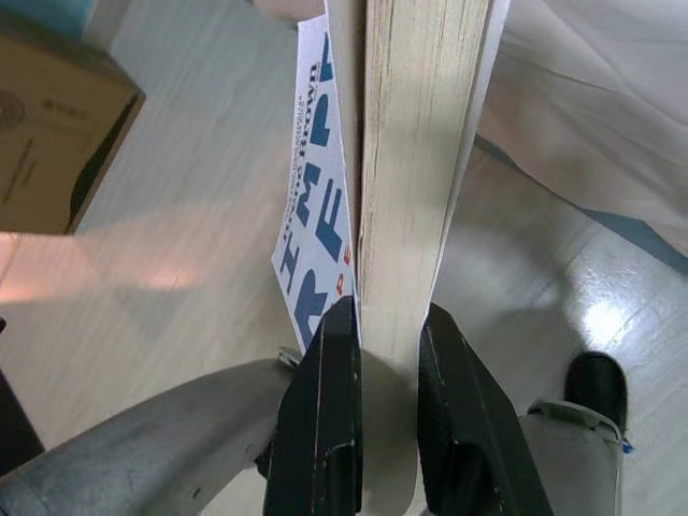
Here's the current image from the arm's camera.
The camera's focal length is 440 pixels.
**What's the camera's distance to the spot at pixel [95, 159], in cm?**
98.1

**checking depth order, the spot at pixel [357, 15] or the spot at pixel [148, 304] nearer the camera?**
spot at pixel [357, 15]

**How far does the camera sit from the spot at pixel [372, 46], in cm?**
7.0

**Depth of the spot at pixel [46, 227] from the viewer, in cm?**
99.9

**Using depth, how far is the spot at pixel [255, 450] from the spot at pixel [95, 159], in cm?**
92.1

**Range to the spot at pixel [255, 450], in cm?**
29.0

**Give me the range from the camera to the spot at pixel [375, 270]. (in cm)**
7.7

